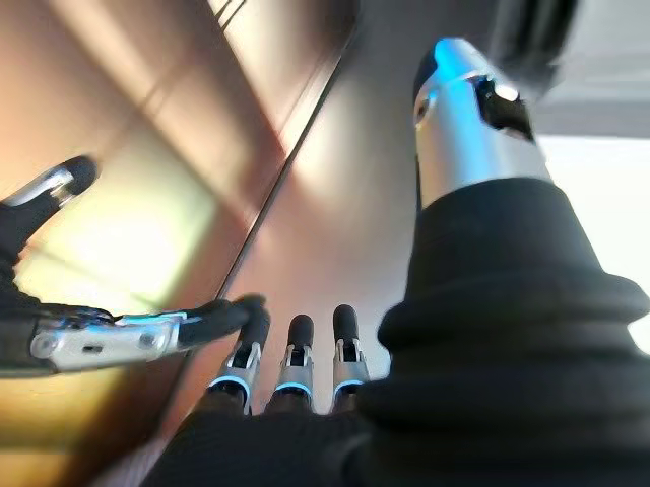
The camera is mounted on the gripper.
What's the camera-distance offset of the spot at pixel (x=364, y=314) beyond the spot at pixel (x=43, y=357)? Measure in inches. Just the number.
35.2
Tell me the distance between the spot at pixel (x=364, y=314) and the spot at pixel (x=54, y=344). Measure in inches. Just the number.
37.2
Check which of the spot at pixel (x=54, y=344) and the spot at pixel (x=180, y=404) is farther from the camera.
spot at pixel (x=180, y=404)
